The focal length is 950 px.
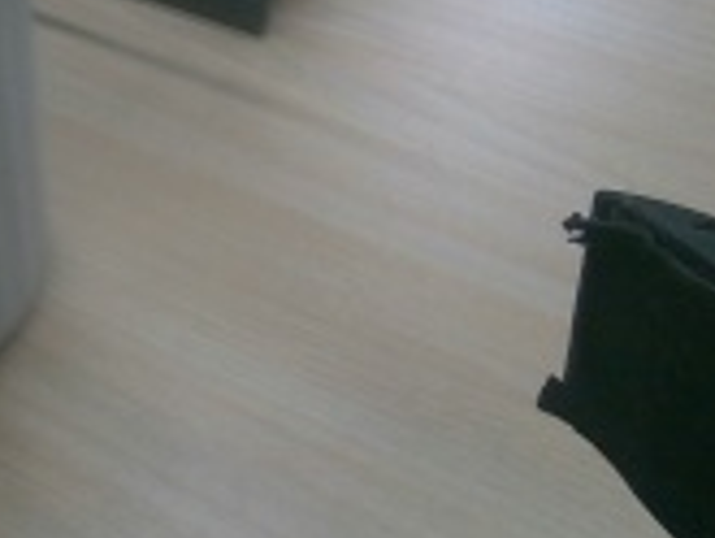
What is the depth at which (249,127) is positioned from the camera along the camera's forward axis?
9.82 inches

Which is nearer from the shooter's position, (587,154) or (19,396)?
(19,396)

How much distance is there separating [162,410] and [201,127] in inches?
3.34

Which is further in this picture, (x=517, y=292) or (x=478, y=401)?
(x=517, y=292)

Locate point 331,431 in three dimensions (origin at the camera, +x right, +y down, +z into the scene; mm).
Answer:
(-6, 33, 198)

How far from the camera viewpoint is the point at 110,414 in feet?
0.624

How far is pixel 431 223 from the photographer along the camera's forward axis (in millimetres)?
239

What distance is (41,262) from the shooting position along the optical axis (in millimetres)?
195

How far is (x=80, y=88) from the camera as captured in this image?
9.78 inches

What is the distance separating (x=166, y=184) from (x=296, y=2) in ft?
0.287

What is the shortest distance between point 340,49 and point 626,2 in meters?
0.097

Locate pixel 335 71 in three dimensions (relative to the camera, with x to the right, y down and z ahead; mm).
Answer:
(-6, -56, 269)

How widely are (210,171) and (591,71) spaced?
0.118 meters

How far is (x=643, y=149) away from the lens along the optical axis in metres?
0.270

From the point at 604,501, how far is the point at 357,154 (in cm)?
9.9

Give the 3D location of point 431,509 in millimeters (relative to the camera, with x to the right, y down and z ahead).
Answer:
(13, 45, 193)

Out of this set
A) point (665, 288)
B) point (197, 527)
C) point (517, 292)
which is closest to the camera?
point (665, 288)

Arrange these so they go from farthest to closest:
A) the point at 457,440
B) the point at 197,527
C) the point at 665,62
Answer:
the point at 665,62 > the point at 457,440 > the point at 197,527

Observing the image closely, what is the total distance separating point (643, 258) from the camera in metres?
0.095

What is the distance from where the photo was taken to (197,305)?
0.211 m

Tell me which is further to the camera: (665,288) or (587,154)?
(587,154)

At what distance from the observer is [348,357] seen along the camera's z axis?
0.689 feet

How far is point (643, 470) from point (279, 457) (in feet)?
0.345
